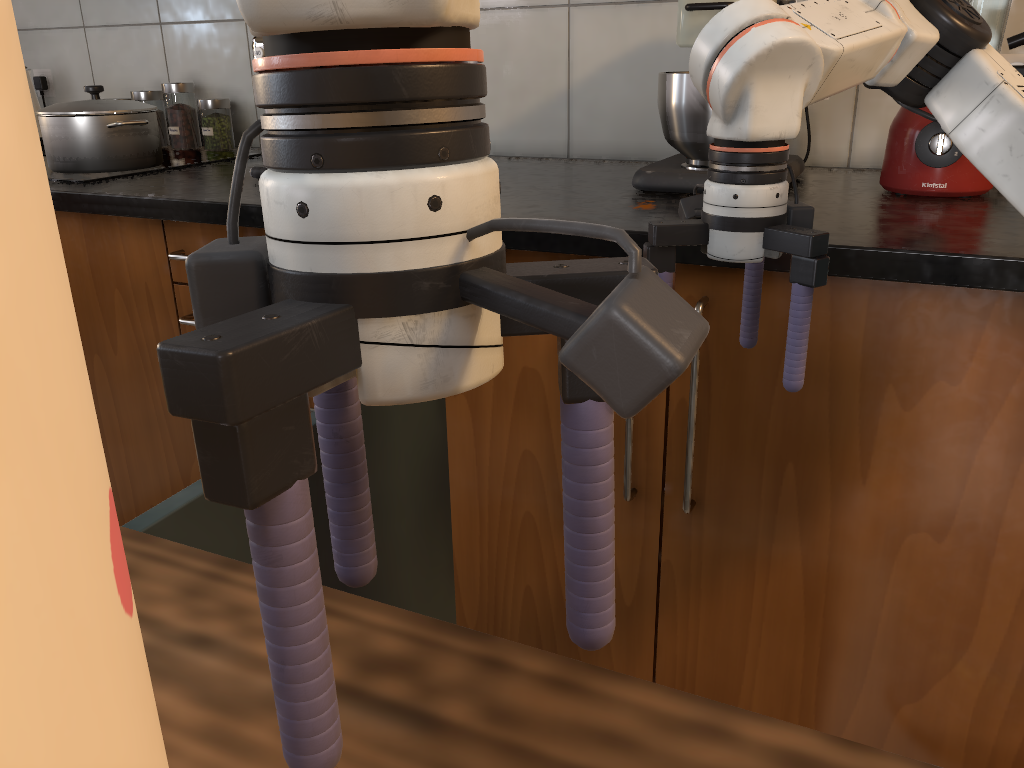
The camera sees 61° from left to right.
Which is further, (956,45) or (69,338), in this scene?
(956,45)

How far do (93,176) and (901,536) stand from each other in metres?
1.641

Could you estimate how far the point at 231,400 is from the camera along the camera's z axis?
0.192m

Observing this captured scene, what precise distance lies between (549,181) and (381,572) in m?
0.994

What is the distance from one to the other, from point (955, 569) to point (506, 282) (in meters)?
1.119

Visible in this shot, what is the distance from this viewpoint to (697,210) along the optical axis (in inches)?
31.10

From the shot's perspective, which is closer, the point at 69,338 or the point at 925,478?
the point at 69,338

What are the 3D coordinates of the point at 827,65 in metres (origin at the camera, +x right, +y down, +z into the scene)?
(0.259, -0.262, 0.711)

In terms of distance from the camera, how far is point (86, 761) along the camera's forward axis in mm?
109

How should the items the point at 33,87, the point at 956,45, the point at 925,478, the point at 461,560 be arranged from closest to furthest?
the point at 956,45 < the point at 925,478 < the point at 461,560 < the point at 33,87

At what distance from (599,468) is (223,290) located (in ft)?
0.408

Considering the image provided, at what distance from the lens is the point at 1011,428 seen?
1053mm

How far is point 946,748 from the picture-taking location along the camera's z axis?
1.230 meters

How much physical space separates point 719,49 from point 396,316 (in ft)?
1.750

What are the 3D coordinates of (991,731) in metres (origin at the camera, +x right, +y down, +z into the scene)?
(0.661, 0.479, 1.192)

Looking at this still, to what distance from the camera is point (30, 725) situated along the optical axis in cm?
9.8

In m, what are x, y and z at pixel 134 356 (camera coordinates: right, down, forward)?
(-0.752, -0.055, 1.723)

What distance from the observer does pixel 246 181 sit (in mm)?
1707

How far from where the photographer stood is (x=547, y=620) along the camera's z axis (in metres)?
1.477

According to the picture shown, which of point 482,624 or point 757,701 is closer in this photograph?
point 757,701

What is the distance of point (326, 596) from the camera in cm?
42.0

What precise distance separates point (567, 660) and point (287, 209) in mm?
236

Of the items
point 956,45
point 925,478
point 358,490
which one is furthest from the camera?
point 925,478
